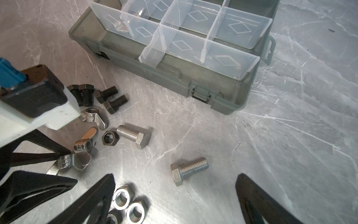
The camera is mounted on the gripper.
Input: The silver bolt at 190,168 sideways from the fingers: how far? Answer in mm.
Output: 23 millimetres to the right to line up with the silver bolt at 190,168.
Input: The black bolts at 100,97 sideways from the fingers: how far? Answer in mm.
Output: 118 millimetres to the left to line up with the black bolts at 100,97.
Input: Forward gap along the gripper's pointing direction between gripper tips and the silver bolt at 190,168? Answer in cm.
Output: The silver bolt at 190,168 is 5.4 centimetres ahead.
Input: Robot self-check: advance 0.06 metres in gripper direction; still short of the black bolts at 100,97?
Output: yes
